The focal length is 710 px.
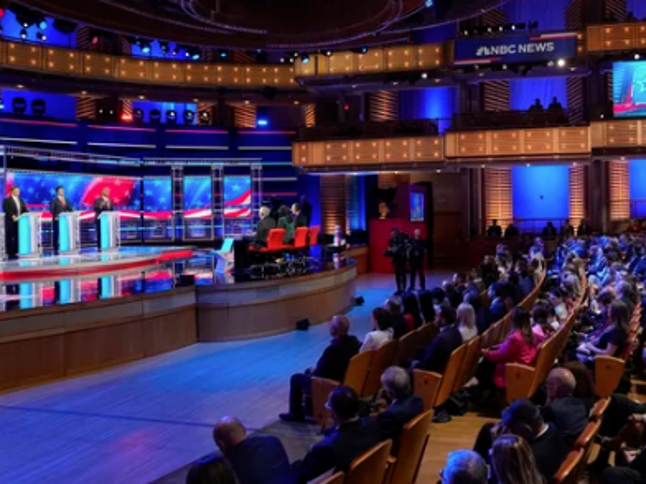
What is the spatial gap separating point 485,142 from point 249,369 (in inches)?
469

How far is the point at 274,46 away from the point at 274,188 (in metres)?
10.6

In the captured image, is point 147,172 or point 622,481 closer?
point 622,481

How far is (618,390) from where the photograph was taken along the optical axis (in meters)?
5.66

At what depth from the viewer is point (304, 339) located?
9699 mm

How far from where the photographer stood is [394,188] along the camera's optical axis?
21.6 m

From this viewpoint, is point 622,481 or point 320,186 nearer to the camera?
point 622,481

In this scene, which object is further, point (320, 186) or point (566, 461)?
point (320, 186)

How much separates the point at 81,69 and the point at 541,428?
18719mm

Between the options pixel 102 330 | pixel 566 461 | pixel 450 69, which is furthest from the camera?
pixel 450 69

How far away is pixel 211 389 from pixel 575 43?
13.8m

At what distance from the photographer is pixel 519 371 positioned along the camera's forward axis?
507 centimetres

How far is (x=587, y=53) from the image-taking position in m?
17.1

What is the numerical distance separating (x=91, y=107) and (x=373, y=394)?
19119 millimetres

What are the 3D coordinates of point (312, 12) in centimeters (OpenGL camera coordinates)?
(-16, 363, -1118)

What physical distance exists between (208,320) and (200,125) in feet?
44.7

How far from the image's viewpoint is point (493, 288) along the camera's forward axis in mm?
7692

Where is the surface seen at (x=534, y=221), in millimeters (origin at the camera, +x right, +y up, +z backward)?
(6420, 611, -20975)

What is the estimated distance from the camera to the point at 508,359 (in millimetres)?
5561

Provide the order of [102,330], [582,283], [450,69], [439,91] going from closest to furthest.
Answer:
1. [102,330]
2. [582,283]
3. [450,69]
4. [439,91]

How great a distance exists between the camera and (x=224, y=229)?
20.4 m

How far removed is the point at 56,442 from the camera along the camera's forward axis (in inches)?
218

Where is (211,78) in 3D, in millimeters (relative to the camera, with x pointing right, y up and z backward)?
(-3224, 4855, -21440)
